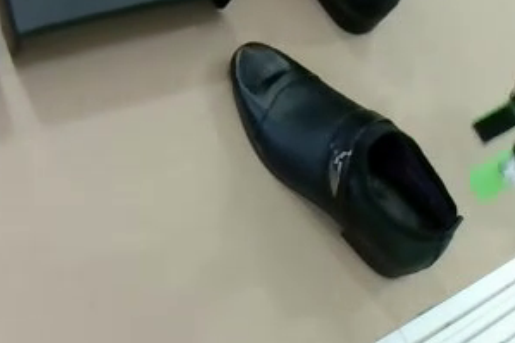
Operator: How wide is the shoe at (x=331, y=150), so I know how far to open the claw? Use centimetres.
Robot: 10.0 centimetres.
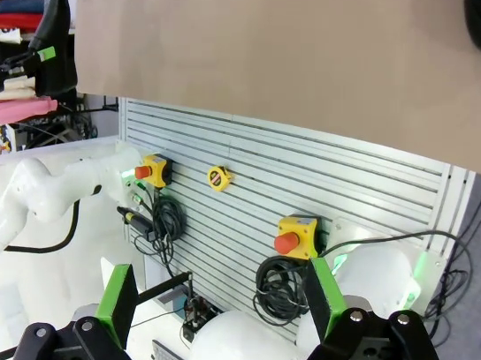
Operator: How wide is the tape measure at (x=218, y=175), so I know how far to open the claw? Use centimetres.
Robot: 6.2 centimetres.
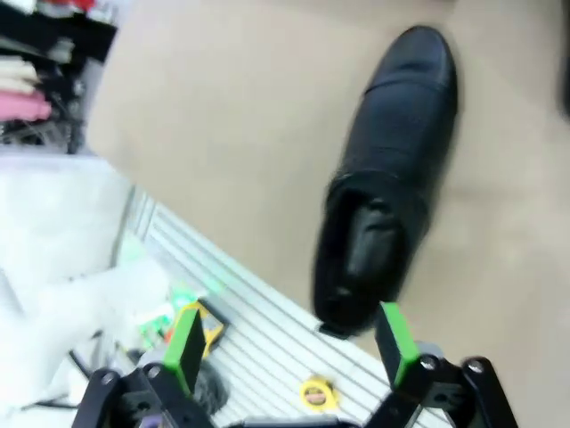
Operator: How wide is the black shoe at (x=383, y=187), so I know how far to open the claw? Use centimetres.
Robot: 6.8 centimetres.
